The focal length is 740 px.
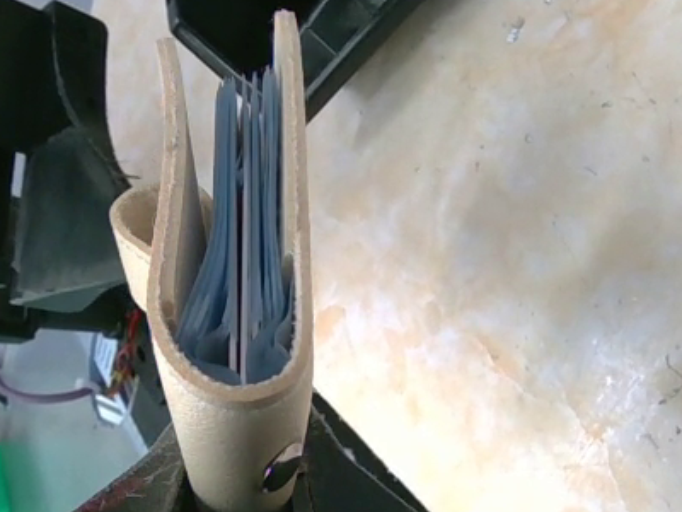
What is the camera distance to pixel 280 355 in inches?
3.58

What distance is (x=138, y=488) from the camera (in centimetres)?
9.1

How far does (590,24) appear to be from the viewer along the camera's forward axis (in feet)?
0.784

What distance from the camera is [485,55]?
273 millimetres

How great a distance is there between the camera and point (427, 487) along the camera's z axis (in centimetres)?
26.9

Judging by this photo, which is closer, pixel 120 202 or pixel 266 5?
pixel 120 202

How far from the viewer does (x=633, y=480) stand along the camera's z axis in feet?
0.685

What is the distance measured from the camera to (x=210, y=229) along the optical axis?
10.8cm

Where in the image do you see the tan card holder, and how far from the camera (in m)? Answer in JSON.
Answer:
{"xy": [234, 396], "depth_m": 0.080}

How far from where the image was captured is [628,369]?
0.214m

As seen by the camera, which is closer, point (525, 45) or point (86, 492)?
point (525, 45)

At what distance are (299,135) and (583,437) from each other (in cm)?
15.8

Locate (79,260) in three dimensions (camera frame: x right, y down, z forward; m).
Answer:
(-0.069, 0.001, 0.190)

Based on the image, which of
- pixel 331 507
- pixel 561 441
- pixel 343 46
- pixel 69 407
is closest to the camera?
pixel 331 507

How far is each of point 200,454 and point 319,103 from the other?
237mm

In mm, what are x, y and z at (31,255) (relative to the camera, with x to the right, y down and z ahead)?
(-92, 0, 212)

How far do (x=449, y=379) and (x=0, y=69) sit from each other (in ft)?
0.604

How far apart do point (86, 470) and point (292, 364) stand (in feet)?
1.739
